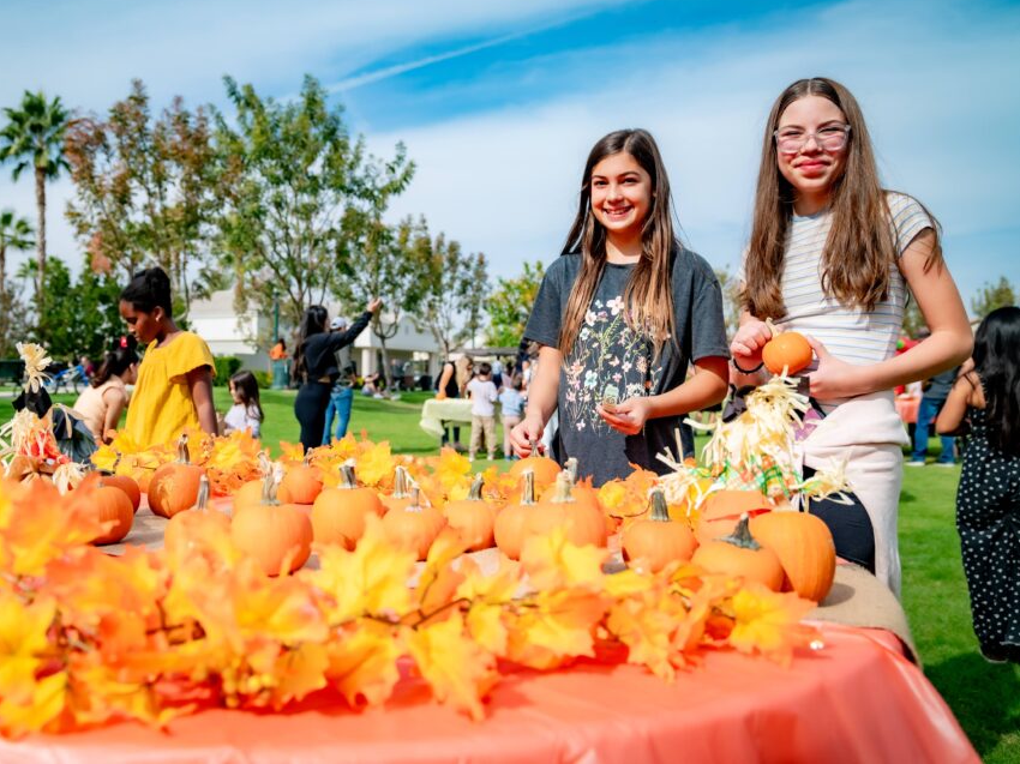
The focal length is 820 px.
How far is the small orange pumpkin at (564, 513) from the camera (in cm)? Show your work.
Edge pixels: (528, 528), (607, 528)
Real size ≈ 16.5 cm
Size in the image = 607 − 528 = 79 px
Depth = focal length × real size ÷ size in the image = 820 × 16.5 ÷ 79 = 171.3 cm
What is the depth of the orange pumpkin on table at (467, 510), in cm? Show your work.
Edge pixels: (478, 473), (478, 550)
Real size ≈ 18.5 cm
Size in the image = 550 − 473 = 77 px
Depth = focal length × real size ÷ size in the image = 820 × 18.5 ÷ 77 = 197.0 cm
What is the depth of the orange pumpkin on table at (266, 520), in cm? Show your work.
Edge pixels: (237, 501), (307, 561)
Real size ≈ 18.5 cm
Size in the image = √((307 − 237)² + (561 − 501)²) = 92 px
Depth = focal length × real size ÷ size in the image = 820 × 18.5 ÷ 92 = 164.9 cm
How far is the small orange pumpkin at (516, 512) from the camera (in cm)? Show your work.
Edge pixels: (529, 468), (503, 553)
Real size ≈ 19.5 cm
Size in the image = √((529 − 503)² + (553 − 468)²) = 89 px
Depth = focal length × real size ÷ size in the image = 820 × 19.5 ÷ 89 = 179.7 cm
